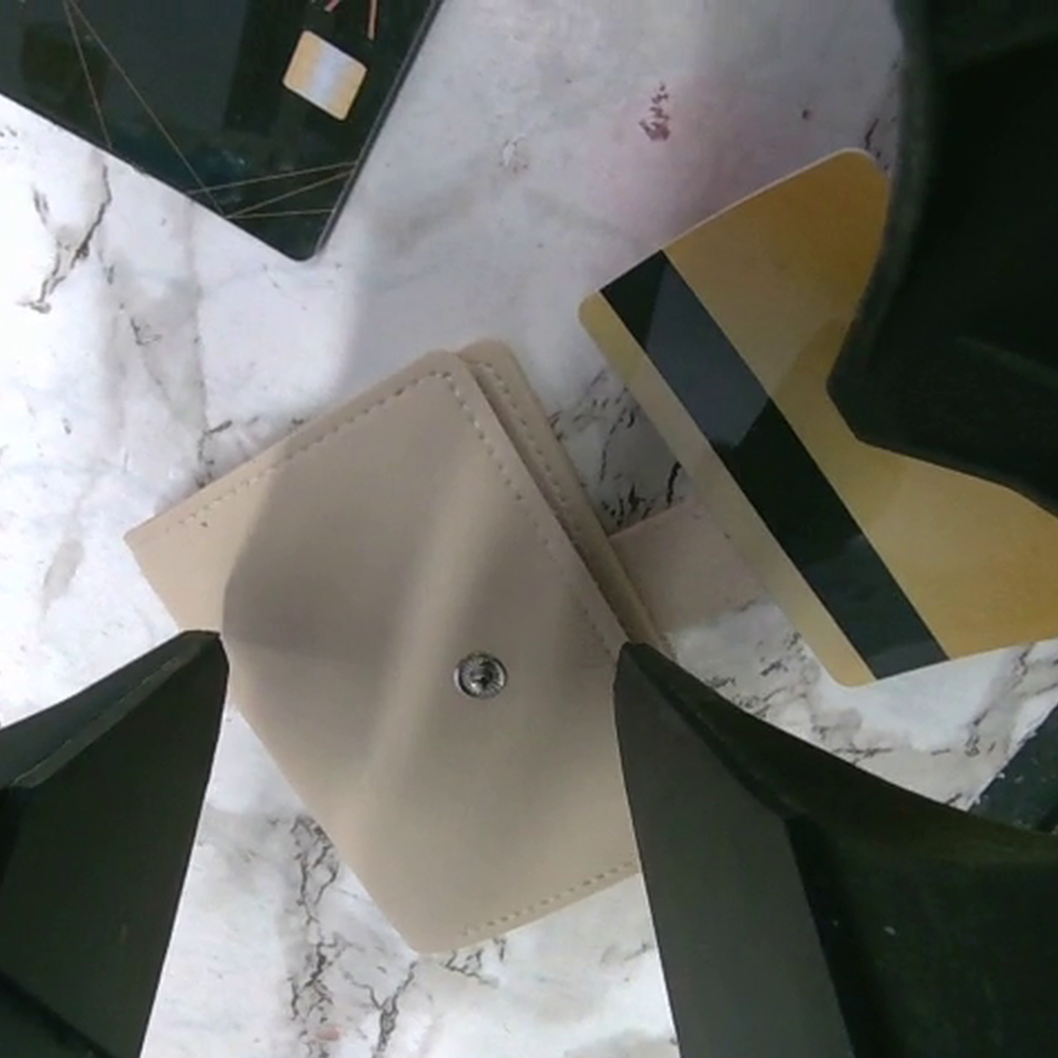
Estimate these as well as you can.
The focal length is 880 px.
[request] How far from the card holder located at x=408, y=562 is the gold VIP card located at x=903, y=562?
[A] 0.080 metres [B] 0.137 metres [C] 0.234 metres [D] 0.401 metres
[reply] [A]
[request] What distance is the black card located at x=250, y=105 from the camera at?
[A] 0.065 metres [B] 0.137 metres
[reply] [B]
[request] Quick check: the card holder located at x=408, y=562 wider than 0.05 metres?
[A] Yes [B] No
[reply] [A]
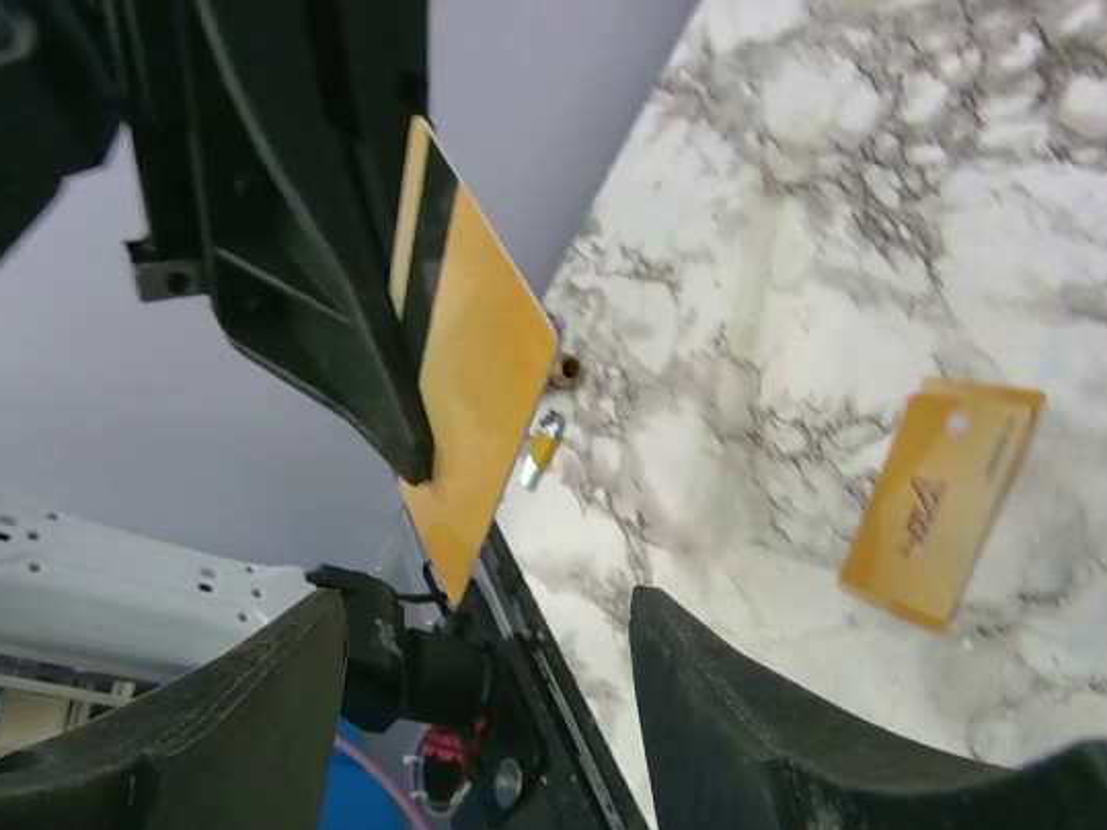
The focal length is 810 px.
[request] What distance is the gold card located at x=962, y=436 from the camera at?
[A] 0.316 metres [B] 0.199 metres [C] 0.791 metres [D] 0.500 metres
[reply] [A]
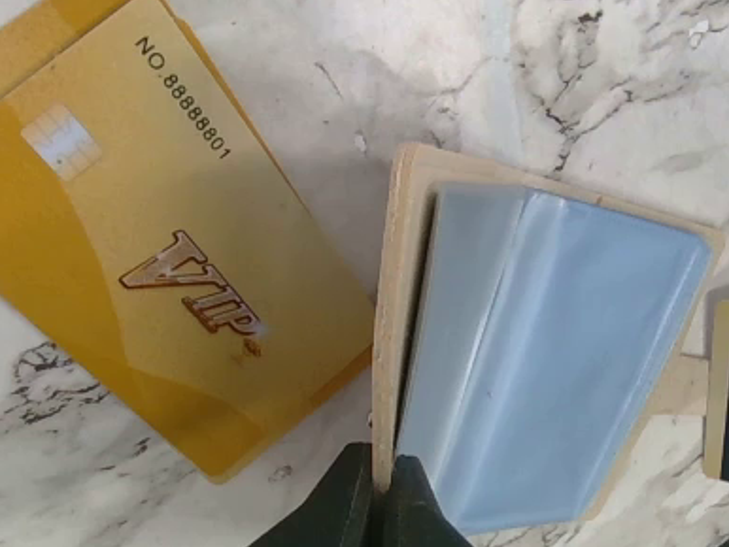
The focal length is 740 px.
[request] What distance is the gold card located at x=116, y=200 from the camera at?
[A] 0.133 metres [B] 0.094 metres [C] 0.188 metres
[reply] [A]
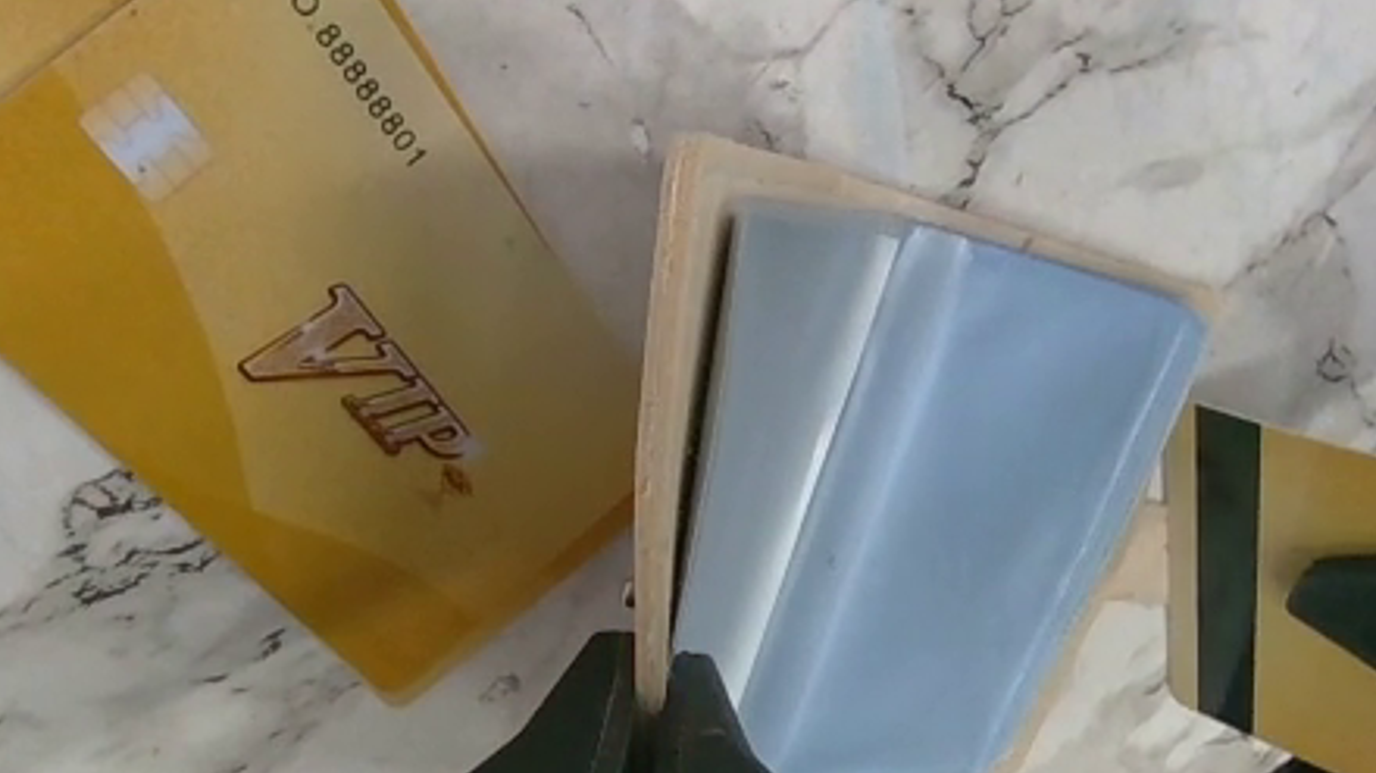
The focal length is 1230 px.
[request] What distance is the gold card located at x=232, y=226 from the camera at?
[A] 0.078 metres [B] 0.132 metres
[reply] [B]
